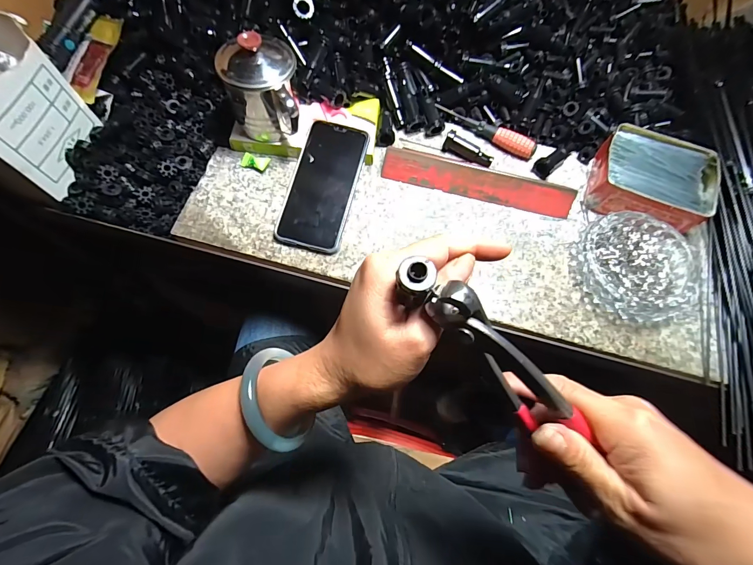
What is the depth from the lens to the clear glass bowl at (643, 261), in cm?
39.5
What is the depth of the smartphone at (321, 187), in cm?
41.7
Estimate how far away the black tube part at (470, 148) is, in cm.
45.4
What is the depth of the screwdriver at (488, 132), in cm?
46.5
